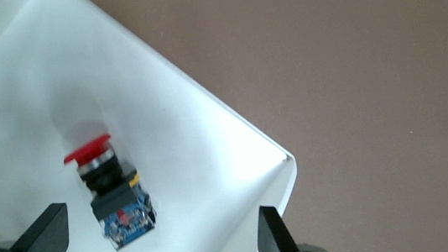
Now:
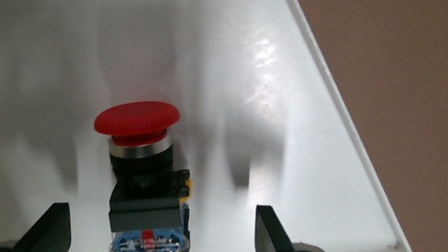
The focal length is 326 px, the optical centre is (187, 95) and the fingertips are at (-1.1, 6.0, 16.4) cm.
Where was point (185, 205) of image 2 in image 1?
[137, 184]
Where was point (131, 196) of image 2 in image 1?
[100, 194]
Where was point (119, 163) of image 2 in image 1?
[87, 177]
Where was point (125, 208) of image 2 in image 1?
[100, 203]
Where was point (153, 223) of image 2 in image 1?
[120, 205]
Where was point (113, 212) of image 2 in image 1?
[95, 209]
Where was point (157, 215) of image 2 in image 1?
[120, 198]
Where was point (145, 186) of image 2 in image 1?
[105, 183]
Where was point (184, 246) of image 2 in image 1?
[147, 210]
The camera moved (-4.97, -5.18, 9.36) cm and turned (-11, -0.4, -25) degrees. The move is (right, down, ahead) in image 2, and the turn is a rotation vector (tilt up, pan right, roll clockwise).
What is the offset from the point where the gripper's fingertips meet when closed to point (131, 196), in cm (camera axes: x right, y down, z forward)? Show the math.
Match in image 1: (100, 194)
Lens distortion: small
With the camera's turn undone = (100, 194) rotated by (11, 0.4, 25) degrees = (85, 87)
Shift in y = 87 - 196 = -109 px
Pixels from centre = 87 - 95 = -8 px
Depth = (focal length * move down - pixels from centre * move ahead) / shift = (326 * (-5.18) - (-8) * 9.36) / (-109) = (-1688.68 - (-74.88)) / (-109) = -1613.8 / (-109) = 14.8 cm
Right of the camera = (x - centre x) * depth / focal length = (131 - 187) * 14.8 / 326 = -2.5 cm
Down from the camera = (y - centre y) * depth / focal length = (196 - 95) * 14.8 / 326 = 4.6 cm
Offset = (right, down, depth) - fingertips = (-2.5, 4.6, 14.8) - (-1.1, 6.0, 16.4) = (-1.4, -1.4, -1.6) cm
Between the fingers? maybe
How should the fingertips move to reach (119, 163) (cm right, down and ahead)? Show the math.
Match in image 1: (87, 177)
Lens distortion: small
With the camera's turn undone = (87, 177) rotated by (11, 0.4, 25) degrees = (80, 67)
Shift in y = 67 - 163 = -96 px
Pixels from centre = 67 - 95 = -28 px
Depth = (focal length * move down - pixels from centre * move ahead) / shift = (326 * (-5.18) - (-28) * 9.36) / (-96) = (-1688.68 - (-262.08)) / (-96) = -1426.6 / (-96) = 14.9 cm
Right of the camera = (x - centre x) * depth / focal length = (119 - 187) * 14.9 / 326 = -3.1 cm
Down from the camera = (y - centre y) * depth / focal length = (163 - 95) * 14.9 / 326 = 3.1 cm
Offset = (right, down, depth) - fingertips = (-3.1, 3.1, 14.9) - (-1.1, 6.0, 16.4) = (-2.0, -2.9, -1.5) cm
Between the fingers? no
